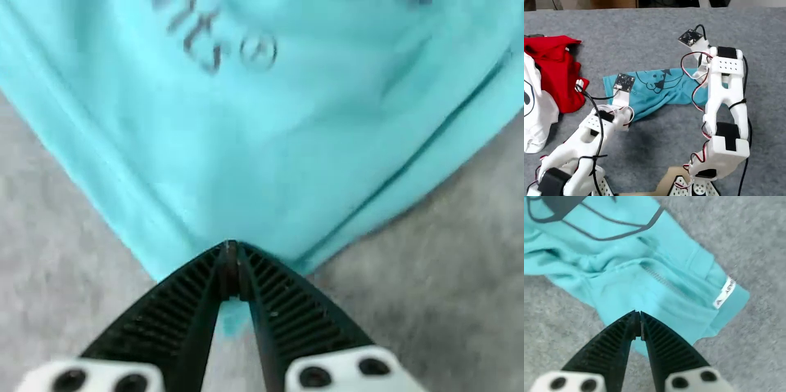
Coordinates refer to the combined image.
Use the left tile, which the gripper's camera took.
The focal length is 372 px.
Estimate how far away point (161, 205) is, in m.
0.128
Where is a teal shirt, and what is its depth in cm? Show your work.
Position in the image: (271, 146)
Endpoints: (41, 140), (487, 140)
Apparent size = 487 - 41 = 446 px
True size ≈ 14.6 cm
Distance = focal length · true size / apparent size = 372 · 14.6 / 446 = 12.2 cm
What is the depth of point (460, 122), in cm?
11.2
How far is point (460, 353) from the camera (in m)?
0.139
